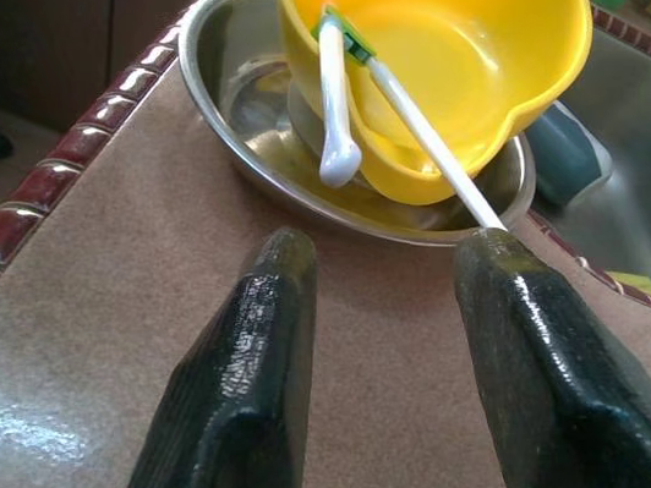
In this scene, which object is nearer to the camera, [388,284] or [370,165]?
[370,165]

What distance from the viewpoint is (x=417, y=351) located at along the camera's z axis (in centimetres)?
15.8

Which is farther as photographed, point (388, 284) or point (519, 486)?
point (388, 284)

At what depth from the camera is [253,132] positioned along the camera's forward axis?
191 millimetres

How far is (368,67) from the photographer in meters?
0.157

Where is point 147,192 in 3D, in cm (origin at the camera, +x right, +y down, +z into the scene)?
(-5.6, -1.6, 15.8)

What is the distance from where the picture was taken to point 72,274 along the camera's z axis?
0.442ft

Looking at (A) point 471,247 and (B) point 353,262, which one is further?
(B) point 353,262

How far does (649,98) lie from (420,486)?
0.553m

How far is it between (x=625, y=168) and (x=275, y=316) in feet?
1.966

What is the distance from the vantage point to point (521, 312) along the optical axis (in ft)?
0.222

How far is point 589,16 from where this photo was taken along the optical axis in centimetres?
17.7

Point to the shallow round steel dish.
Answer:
(235, 129)

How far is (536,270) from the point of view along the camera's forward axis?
0.244 ft

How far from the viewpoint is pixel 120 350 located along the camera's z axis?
0.420ft

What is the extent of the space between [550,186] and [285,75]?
0.381 meters

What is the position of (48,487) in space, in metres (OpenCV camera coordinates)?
(-0.058, 0.051, 0.108)

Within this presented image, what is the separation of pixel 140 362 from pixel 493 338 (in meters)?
0.090
